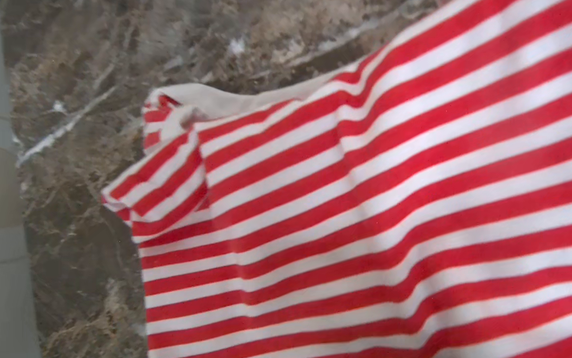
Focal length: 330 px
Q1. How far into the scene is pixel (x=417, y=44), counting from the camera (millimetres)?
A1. 87 mm, roughly.

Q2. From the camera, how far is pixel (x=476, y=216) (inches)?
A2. I'd estimate 3.2 in.

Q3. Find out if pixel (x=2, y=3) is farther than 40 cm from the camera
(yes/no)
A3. No

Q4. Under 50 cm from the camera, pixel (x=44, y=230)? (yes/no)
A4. Yes

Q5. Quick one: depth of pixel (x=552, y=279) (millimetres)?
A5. About 72 mm.

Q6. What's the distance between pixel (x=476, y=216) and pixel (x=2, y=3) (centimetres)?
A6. Around 30.5 cm.

